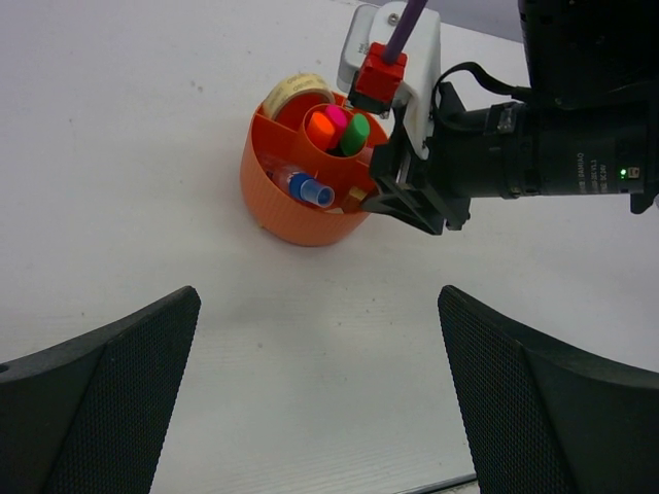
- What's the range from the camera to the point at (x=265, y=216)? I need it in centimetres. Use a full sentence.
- The range from the camera to the point at (x=265, y=216) is 38.8 cm.
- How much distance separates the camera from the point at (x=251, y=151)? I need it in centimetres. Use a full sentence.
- From the viewpoint of this photo, the point at (x=251, y=151) is 35.0 cm away.
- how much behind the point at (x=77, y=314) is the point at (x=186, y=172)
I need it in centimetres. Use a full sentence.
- The distance from the camera to the point at (x=186, y=172) exceeds that to the point at (x=77, y=314) by 8.8 cm.
